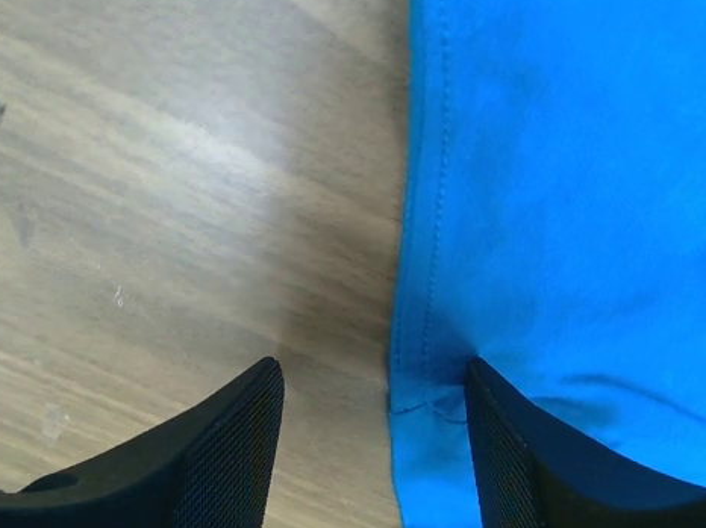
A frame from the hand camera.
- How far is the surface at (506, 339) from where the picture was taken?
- Its depth is about 147 millimetres.
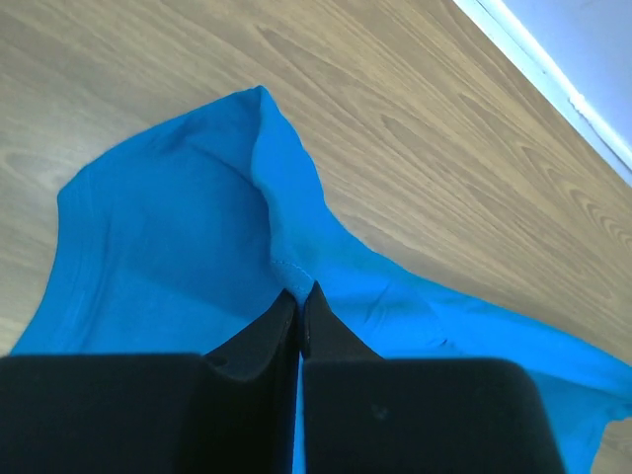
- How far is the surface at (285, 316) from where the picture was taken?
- Its depth is about 105 millimetres.
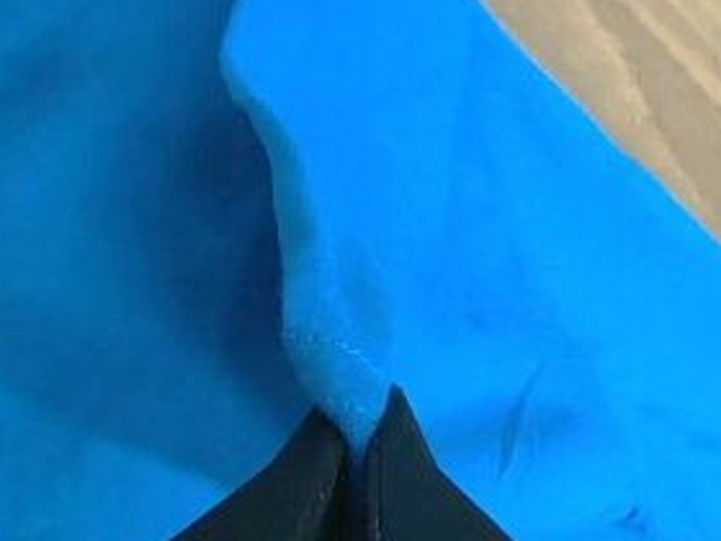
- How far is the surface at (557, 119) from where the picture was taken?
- Its depth is about 295 millimetres.
